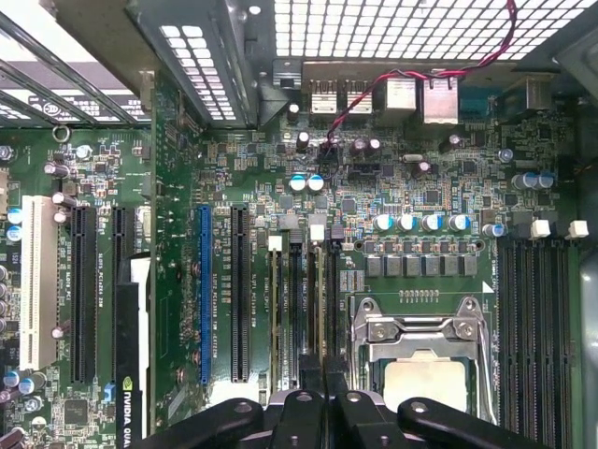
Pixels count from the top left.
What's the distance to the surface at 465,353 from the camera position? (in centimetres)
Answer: about 19.2 cm
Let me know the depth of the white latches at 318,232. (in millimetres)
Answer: about 180 mm
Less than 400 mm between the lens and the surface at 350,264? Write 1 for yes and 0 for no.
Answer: 1
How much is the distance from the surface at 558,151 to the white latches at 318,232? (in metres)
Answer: about 0.146 m
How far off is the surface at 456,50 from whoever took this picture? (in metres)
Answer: about 0.158 m
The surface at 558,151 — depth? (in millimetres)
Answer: about 205 mm
